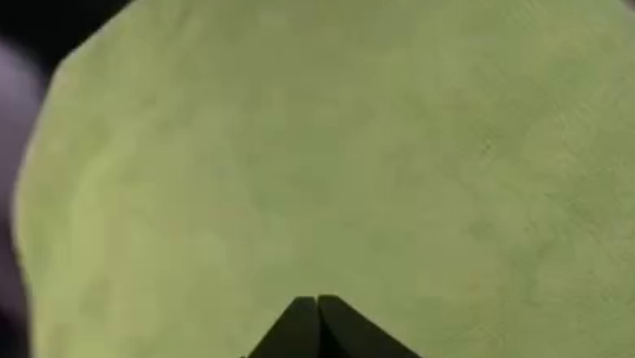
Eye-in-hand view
farther target (the surface at 44,134, the surface at 482,21): the surface at 44,134
camera range to the surface at 223,218: 23 centimetres
lens-to-surface at 554,357 distance: 15 centimetres
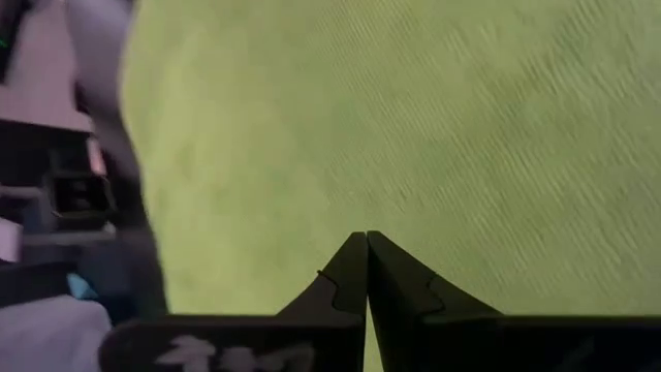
farther target (the surface at 77,73, the surface at 524,80): the surface at 77,73
camera range to the surface at 226,216: 21 centimetres
lens-to-surface at 635,172 distance: 10 centimetres
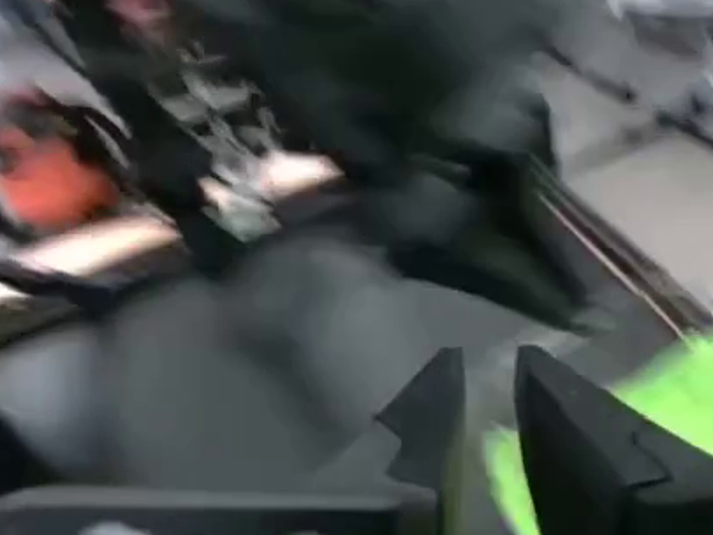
farther target (the surface at 650,433, the surface at 344,402): the surface at 344,402
camera range to the surface at 370,285: 57 centimetres
lens-to-surface at 9,143 distance: 251 centimetres
